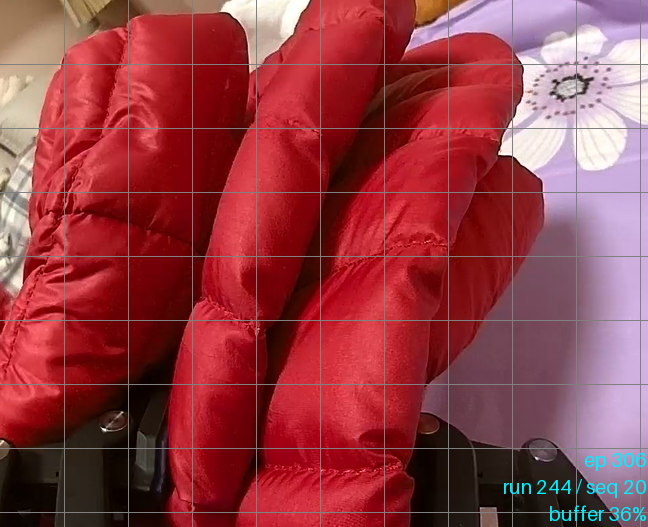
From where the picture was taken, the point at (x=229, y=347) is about three inches away.
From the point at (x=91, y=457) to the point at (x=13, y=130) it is fifty-eight inches.
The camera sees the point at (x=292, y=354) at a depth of three inches.
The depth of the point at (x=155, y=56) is three inches.
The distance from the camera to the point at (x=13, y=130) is forty-two inches.
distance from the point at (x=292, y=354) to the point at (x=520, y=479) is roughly two inches
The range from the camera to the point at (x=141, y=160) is three inches.
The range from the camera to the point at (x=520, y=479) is three inches.
